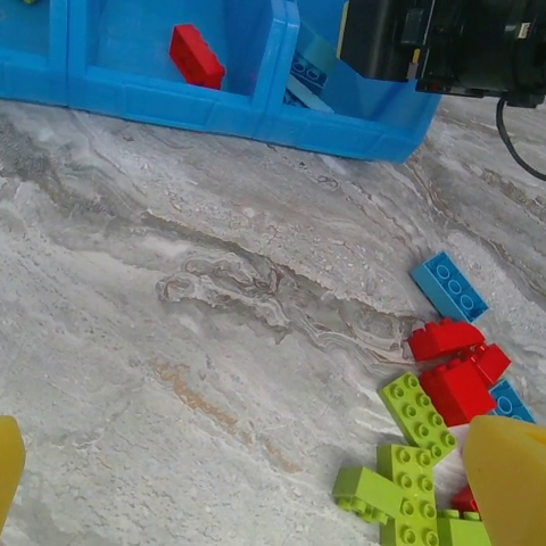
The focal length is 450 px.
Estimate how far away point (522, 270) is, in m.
0.450
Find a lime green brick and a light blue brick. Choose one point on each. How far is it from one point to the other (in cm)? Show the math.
Lime green brick: pixel (406, 400), depth ≈ 33.7 cm
Light blue brick: pixel (439, 278), depth ≈ 38.6 cm
Gap across the image ≈ 10.4 cm
Depth gap = 38.6 - 33.7 = 4.9 cm
Straight-line distance = sqrt(gap across the image^2 + depth gap^2) = sqrt(10.4^2 + 4.9^2) = 11.5 cm
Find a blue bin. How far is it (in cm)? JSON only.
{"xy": [9, 51], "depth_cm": 31.3}
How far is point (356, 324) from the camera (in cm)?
36.5
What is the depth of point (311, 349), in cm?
34.3
